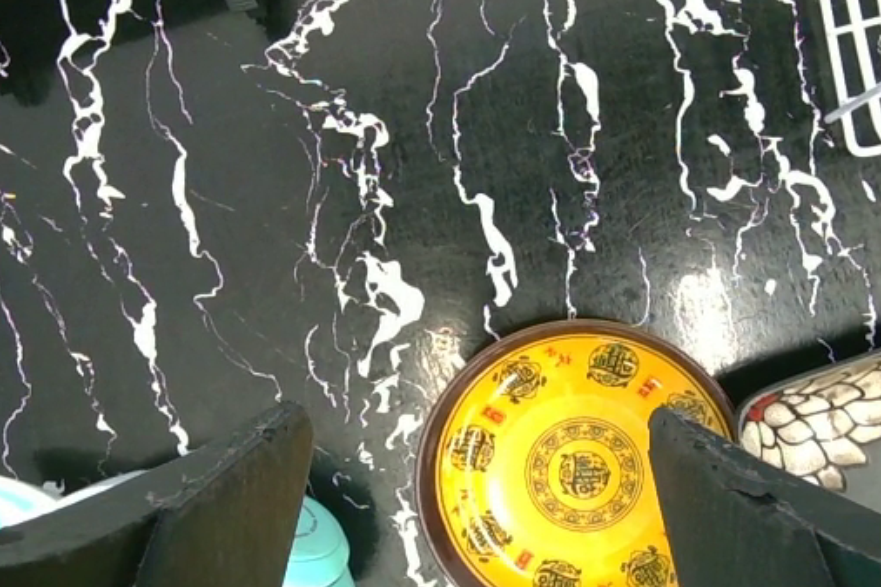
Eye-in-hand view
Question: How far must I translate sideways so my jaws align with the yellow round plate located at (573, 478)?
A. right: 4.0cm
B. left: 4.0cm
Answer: A. right: 4.0cm

